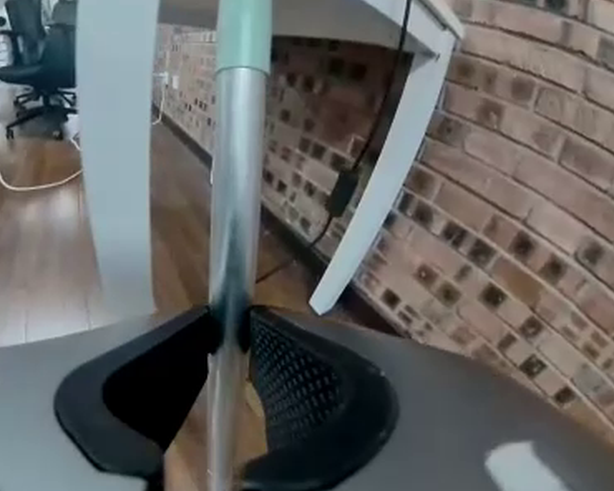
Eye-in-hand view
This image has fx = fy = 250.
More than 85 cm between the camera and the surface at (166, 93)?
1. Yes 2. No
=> 1. Yes
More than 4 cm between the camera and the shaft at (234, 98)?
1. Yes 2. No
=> 1. Yes
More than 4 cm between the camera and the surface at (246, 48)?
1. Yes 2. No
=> 1. Yes
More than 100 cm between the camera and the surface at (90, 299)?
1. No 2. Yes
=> 1. No
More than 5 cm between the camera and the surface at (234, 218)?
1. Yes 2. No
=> 1. Yes
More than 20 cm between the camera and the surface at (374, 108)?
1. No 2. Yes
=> 2. Yes
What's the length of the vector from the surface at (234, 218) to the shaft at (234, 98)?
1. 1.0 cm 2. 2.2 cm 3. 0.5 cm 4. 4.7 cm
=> 4. 4.7 cm
